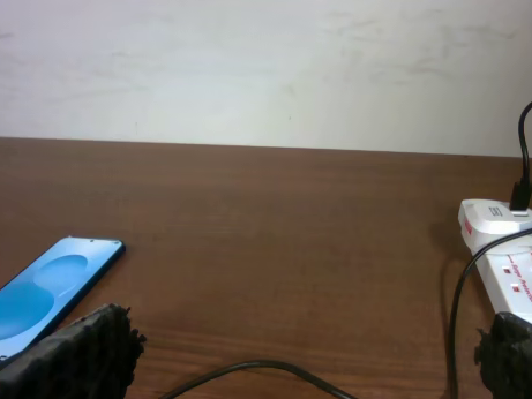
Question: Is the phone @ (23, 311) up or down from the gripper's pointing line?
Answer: In the gripper's frame, pointing straight at the phone @ (23, 311) requires the gripper to move down.

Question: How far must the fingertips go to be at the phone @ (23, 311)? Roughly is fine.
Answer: The phone @ (23, 311) lies roughly 0.33 metres from the fingertips.

